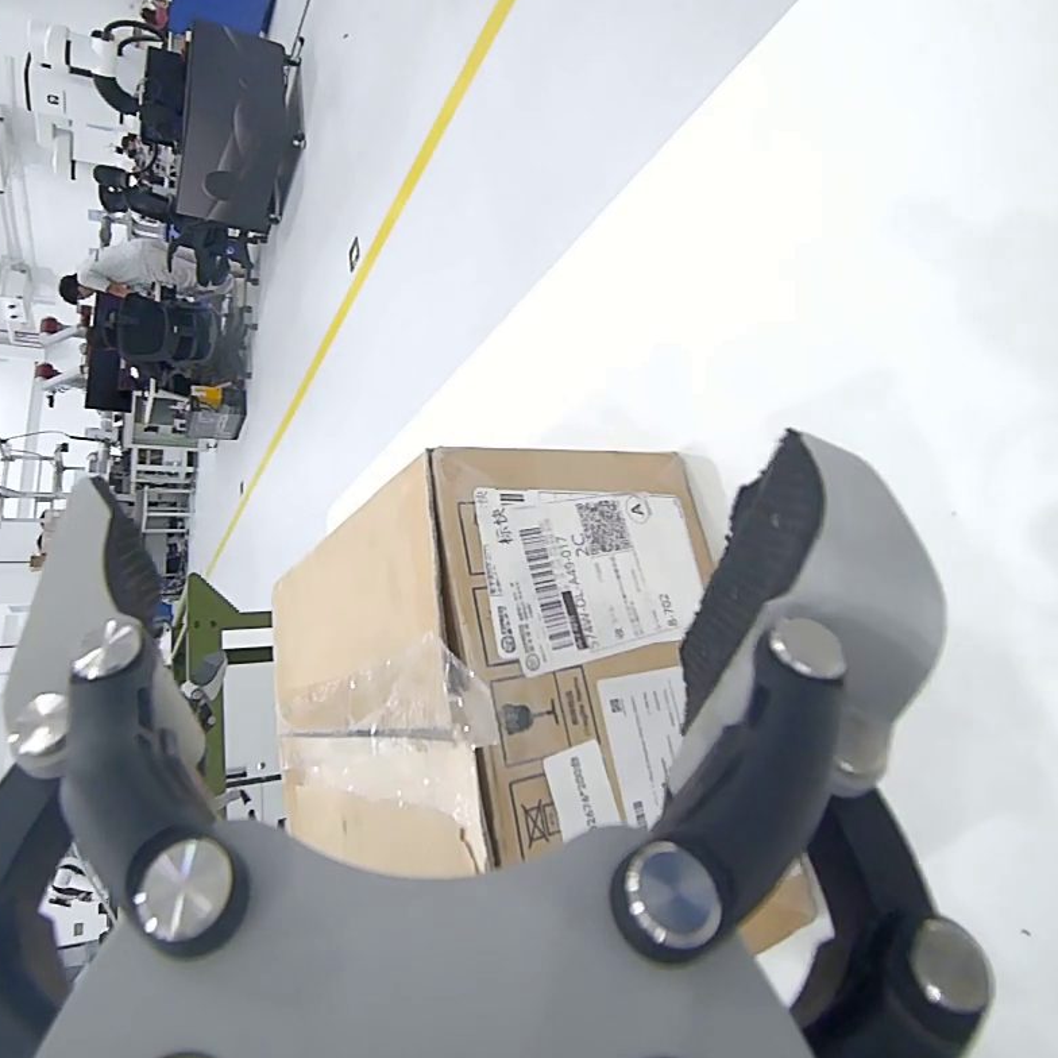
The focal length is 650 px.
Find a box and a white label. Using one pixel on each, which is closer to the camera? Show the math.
Box: pixel (479, 645), depth ≈ 26.3 cm
White label: pixel (587, 576), depth ≈ 29.8 cm
Comparison: 26.3 < 29.8
Closer to the camera: box
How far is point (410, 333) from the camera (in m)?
2.268
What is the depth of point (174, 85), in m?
3.883
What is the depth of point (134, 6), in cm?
478.3
